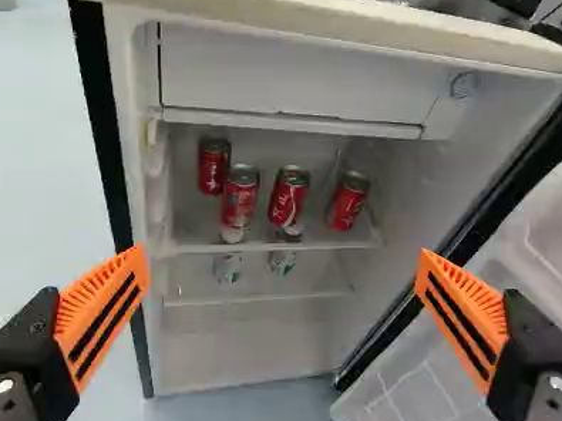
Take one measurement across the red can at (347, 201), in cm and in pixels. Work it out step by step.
True span ≈ 11.2 cm
Endpoints: (336, 230), (359, 173)
Span in pixels = √((359 - 336)² + (230 - 173)²) = 61 px
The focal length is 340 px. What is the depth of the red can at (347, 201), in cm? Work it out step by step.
Distance = focal length · true span / span in pixels = 340 · 11.2 / 61 = 62.4 cm
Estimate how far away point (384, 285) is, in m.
0.637
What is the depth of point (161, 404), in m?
0.695
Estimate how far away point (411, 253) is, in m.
0.561
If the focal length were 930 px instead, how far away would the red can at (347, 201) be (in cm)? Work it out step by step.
Distance = focal length · true span / span in pixels = 930 · 11.2 / 61 = 170.8 cm
